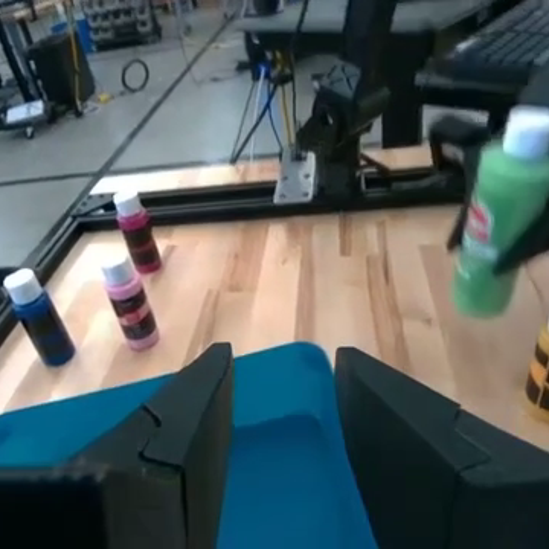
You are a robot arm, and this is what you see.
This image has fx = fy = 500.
Q: Determine the vertical component, in the gripper camera image, of the green bottle at (x=517, y=174)'s offset from the gripper's pointing line. Reply in plain English.
A: Go 1.0 centimeters up.
Q: How far must the end effector move forward until its tips are level with the green bottle at (x=517, y=174)? Reply in plain English.
A: 23.2 centimeters along the approach axis.
Q: What's the lateral misalignment of the green bottle at (x=517, y=174) relative to the jaws? Reply in plain English.
A: That's 17.3 centimeters right.
